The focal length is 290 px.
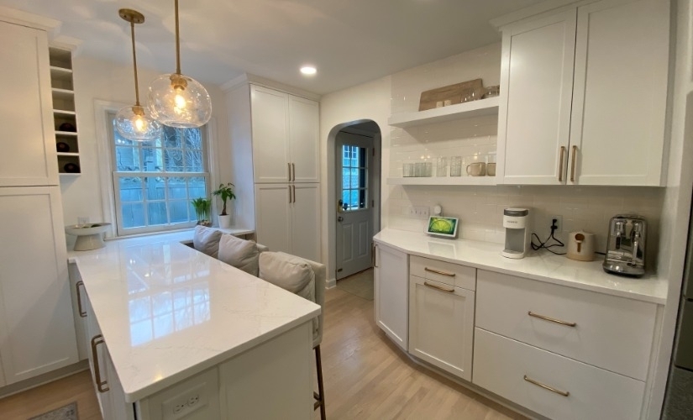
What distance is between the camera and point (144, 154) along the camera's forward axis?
2961mm

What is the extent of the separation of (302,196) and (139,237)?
1734 mm

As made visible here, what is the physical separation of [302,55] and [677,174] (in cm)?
253

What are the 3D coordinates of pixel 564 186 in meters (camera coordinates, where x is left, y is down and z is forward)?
(-1.54, -0.16, 2.02)

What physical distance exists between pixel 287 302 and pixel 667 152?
81.4 inches

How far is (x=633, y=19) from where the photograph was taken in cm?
153

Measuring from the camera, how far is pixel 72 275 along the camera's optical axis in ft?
7.00

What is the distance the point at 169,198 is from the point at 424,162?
9.02 feet

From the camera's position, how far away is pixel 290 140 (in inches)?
133

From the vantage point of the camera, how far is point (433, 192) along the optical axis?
2.70 m

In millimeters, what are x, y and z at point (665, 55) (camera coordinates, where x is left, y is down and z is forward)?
(-1639, -791, 1466)

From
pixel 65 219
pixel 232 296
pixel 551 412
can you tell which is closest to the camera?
pixel 232 296

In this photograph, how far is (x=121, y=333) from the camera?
104cm

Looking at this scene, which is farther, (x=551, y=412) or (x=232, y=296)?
(x=551, y=412)

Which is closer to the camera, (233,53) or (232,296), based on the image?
(232,296)

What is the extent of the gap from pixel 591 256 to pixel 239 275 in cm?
218

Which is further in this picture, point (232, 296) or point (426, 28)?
point (426, 28)

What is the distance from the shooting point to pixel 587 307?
147cm

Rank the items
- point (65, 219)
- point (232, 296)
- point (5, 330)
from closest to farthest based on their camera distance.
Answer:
point (232, 296)
point (5, 330)
point (65, 219)

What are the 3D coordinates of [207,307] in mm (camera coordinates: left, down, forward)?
(610, 424, 1249)

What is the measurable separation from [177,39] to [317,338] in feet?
5.71

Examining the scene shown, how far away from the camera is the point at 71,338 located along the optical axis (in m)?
2.18

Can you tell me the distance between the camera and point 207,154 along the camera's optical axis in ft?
11.1
